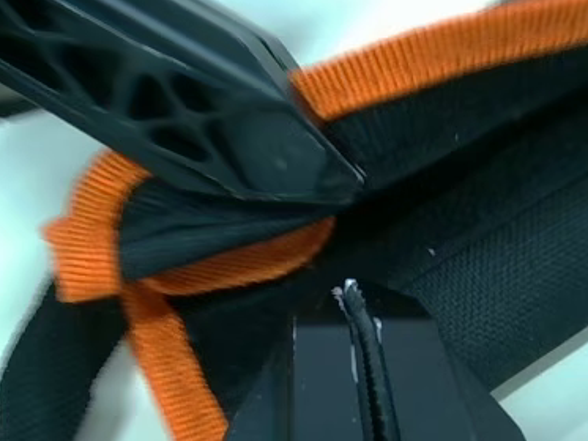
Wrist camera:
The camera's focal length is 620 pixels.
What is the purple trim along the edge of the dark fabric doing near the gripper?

The trim is orange, not purple, and it folds over in a loop near the gripper.

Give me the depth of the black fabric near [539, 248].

121 mm

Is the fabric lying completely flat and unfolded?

No, it's folded.

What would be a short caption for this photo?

Gripper fingers at a folded black cloth with orange edging

